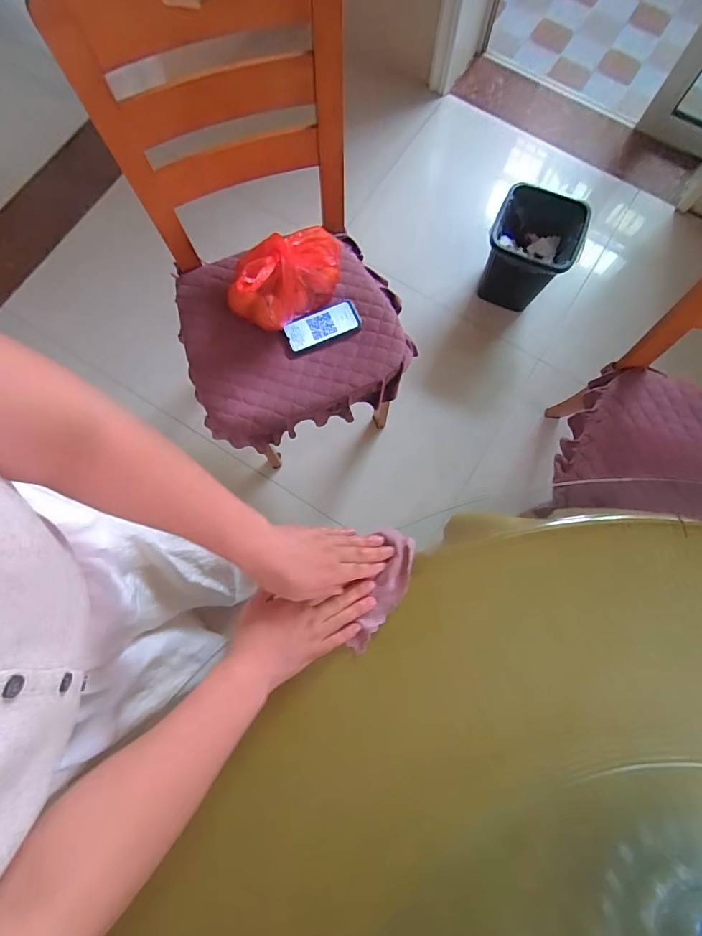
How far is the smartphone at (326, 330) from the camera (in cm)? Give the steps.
Edges: (287, 340), (358, 313)
True size across the line of sight ~ 16.6 cm
Size in pixels = sqrt((358 - 287)**2 + (340 - 313)**2) = 76 px
Focal length ~ 430 px
Depth = focal length * true size / size in pixels = 430 * 16.6 / 76 = 93.9 cm
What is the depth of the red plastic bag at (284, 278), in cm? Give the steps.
Edges: (231, 280), (338, 280)
True size across the line of sight ~ 22.0 cm
Size in pixels = 338 - 231 = 107 px
Depth = focal length * true size / size in pixels = 430 * 22.0 / 107 = 88.4 cm
